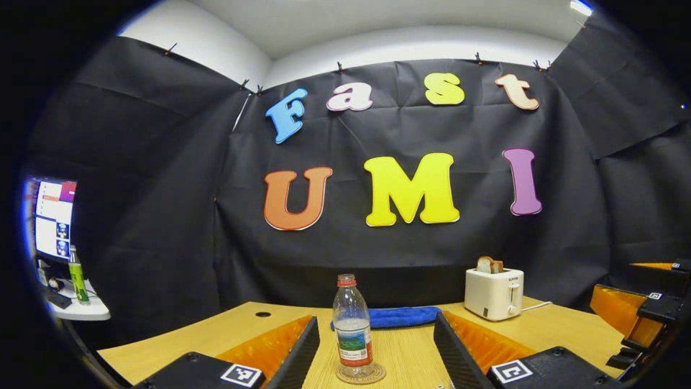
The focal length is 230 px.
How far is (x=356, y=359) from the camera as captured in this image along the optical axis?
27.4cm

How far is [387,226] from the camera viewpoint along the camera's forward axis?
784mm

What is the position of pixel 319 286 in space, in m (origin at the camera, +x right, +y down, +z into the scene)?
(-0.103, 0.373, 0.768)

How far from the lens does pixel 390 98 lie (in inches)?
38.77

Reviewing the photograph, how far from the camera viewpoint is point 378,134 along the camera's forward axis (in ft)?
3.004

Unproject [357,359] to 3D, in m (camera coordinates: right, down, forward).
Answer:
(0.007, 0.290, 0.274)

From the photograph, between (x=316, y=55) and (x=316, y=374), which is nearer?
(x=316, y=374)

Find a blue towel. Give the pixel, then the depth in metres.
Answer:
[395, 316], 0.548 metres

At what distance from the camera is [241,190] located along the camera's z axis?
0.961 metres

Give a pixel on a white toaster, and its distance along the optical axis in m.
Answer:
(493, 293), 0.438 m

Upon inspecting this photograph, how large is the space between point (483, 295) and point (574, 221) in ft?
1.820

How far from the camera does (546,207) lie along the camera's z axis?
0.634m

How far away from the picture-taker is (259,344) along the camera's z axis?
0.297 feet

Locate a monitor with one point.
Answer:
[55,216]

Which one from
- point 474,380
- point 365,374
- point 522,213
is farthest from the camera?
point 522,213

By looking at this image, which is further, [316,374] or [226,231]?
[226,231]

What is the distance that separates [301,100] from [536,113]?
1.157 m

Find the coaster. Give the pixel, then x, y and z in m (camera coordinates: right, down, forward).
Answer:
(360, 374), at (0.011, 0.327, 0.264)

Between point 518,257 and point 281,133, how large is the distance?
1194 millimetres

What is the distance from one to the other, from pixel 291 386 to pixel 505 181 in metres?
0.903

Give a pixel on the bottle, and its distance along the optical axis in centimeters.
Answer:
(354,326), 29.1 centimeters

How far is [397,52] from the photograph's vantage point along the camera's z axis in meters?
1.218
